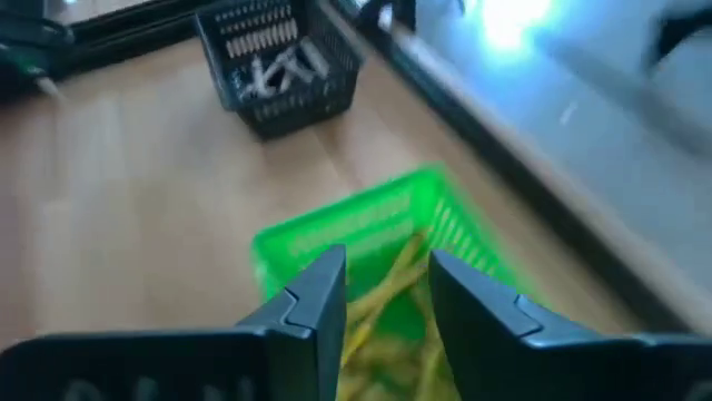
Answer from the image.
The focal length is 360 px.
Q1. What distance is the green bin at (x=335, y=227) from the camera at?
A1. approximately 20.8 cm

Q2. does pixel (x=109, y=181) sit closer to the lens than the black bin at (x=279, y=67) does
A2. yes

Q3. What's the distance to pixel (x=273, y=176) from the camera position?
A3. approximately 29.0 cm

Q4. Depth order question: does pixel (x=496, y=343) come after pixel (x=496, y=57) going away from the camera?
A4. no

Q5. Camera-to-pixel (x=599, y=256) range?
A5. approximately 22.0 cm

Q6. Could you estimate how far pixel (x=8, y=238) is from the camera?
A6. approximately 27.0 cm

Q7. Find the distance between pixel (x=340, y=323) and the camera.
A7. approximately 8.8 cm

